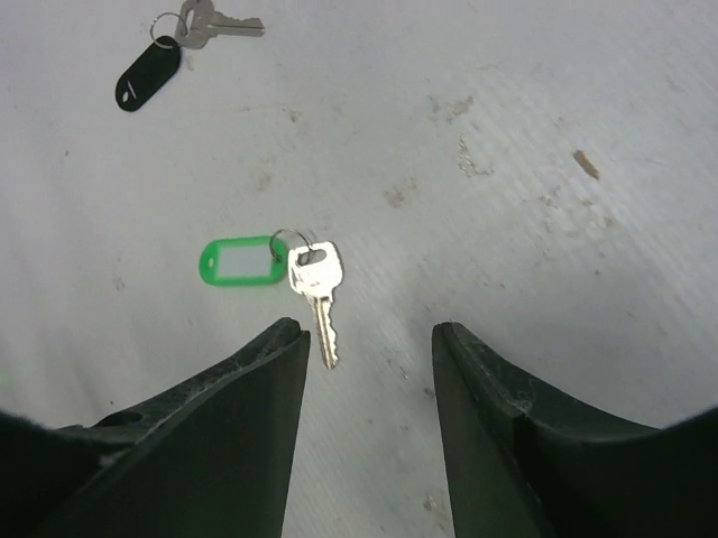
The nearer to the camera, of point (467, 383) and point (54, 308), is point (467, 383).
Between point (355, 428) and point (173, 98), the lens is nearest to point (355, 428).
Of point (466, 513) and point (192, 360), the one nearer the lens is point (466, 513).
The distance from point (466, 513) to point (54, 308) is 27.2 cm.
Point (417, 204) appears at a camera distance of 19.2 cm.
